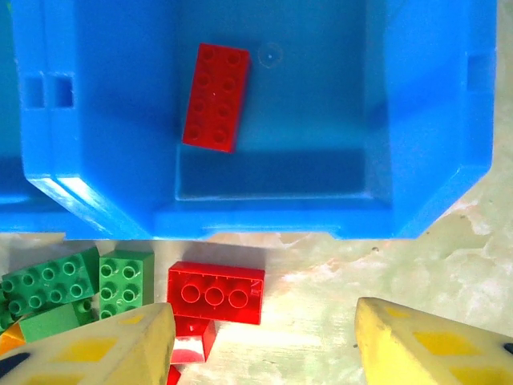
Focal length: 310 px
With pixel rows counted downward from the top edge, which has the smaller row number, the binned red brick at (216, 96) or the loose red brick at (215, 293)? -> the binned red brick
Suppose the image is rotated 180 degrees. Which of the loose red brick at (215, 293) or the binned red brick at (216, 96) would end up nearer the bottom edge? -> the binned red brick
